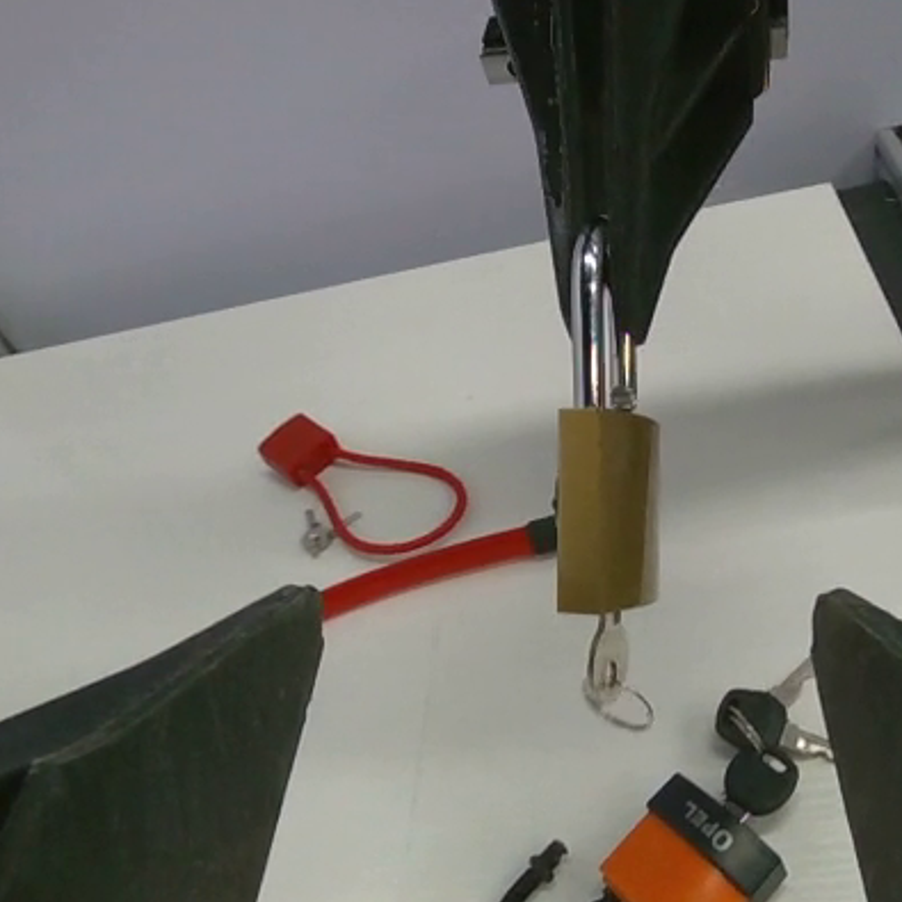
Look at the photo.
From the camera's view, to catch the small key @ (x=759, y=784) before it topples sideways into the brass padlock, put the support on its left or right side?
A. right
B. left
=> B.
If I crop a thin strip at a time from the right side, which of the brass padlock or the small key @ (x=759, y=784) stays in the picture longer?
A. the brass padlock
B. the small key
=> A.
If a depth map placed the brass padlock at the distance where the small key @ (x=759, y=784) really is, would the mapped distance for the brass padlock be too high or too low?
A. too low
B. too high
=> B.
